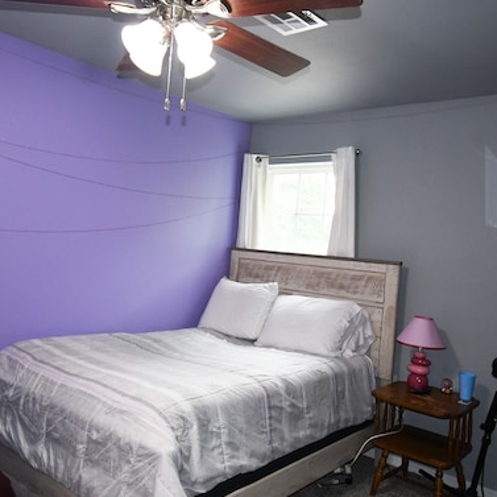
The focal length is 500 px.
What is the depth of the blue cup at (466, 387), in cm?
300.6
